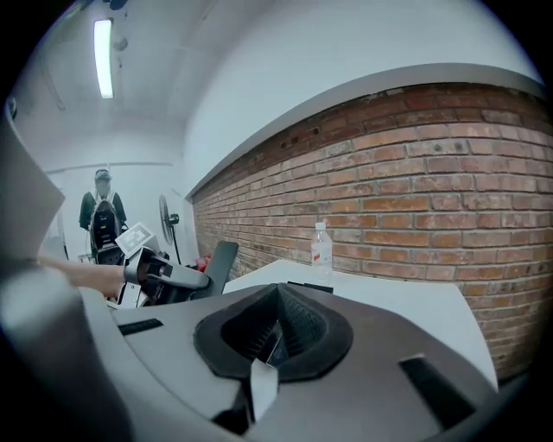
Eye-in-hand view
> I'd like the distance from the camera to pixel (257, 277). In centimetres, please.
53.9 cm
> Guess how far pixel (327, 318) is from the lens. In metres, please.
0.057 m
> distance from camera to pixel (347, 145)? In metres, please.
0.434 m
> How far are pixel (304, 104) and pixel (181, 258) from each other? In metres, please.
2.877 m
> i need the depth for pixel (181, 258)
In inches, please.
84.3 in
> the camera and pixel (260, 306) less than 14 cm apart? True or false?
true
